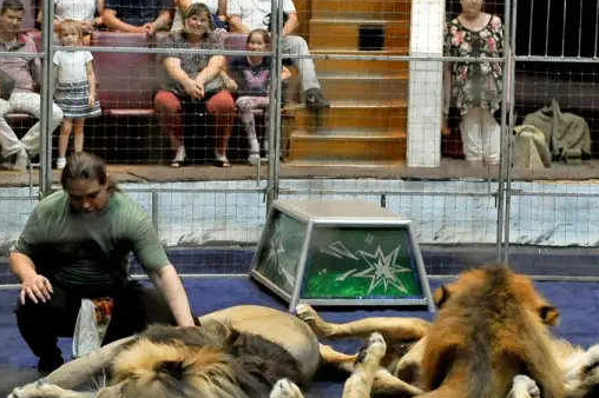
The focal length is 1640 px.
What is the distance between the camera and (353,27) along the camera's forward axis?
1086cm

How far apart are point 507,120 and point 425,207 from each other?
0.99 m

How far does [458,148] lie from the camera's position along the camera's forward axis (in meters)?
10.5

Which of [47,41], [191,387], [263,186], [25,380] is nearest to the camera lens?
[191,387]

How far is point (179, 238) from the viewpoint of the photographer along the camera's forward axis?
10.1 metres

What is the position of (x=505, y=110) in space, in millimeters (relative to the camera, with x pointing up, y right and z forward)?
(522, 1204, 9847)

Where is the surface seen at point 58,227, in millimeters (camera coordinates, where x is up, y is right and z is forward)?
(-115, -968, 6538)

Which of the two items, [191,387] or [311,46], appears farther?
[311,46]

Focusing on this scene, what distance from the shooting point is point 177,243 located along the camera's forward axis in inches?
397

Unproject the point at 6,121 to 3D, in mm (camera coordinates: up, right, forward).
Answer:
(433, -1630, 9053)

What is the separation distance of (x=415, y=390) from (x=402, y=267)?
3.09 meters

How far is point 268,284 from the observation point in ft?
29.2

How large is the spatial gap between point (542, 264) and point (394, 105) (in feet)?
4.50

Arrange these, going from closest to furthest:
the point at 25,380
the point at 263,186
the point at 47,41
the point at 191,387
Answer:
the point at 191,387
the point at 25,380
the point at 47,41
the point at 263,186

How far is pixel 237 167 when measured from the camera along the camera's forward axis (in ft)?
32.4

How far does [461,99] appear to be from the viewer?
10357mm

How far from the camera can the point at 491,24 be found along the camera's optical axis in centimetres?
1025

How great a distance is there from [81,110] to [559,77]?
3.62 meters

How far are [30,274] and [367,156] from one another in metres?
4.62

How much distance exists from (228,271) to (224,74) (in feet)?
3.83

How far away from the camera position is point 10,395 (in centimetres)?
589

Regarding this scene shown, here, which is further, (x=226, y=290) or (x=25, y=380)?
(x=226, y=290)

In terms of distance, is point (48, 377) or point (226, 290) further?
point (226, 290)
